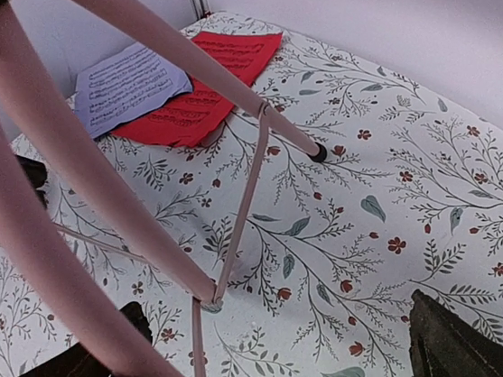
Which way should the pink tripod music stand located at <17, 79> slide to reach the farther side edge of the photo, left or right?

right

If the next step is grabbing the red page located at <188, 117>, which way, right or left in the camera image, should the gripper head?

left

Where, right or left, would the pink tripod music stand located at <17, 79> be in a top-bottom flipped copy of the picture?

left

